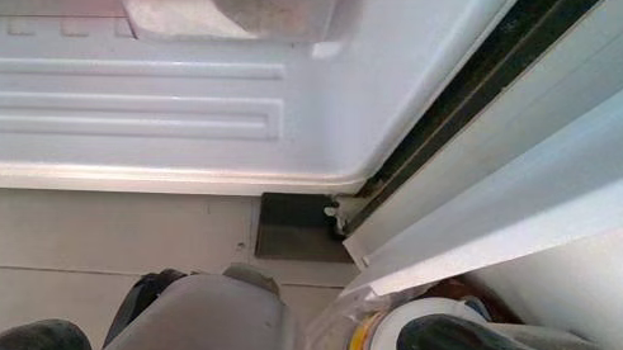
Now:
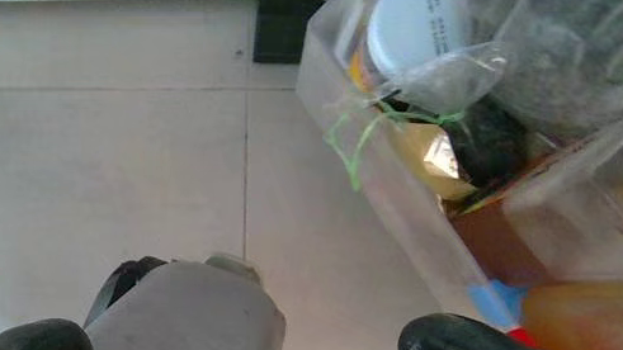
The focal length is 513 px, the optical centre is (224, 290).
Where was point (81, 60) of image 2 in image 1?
[82, 246]
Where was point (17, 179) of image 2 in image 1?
out of view
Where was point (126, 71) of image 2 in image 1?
[126, 260]
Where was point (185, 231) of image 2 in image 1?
out of view
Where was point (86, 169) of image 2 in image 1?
out of view
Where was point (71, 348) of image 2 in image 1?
on the gripper
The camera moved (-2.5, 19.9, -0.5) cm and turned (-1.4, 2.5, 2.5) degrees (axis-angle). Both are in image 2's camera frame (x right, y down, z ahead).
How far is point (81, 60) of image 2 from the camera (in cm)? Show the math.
In image 1: (82, 246)
Lens distortion: small
With the camera's turn undone = (82, 246) rotated by (1.4, -2.5, -2.5) degrees = (55, 240)
Disparity in y = 240 - 60 = 180 px
Pixels from centre = 240 - 290 = -50 px
Depth = (focal length × move down - pixels from centre × move ahead) / disparity = (513 × 19.9 - (-50) × (-0.5)) / 180 = (10208.7 - 25) / 180 = 10183.7 / 180 = 56.6 cm
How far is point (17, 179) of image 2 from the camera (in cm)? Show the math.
In image 1: out of view, so can't triangulate
Estimated depth ≈ 55.6 cm
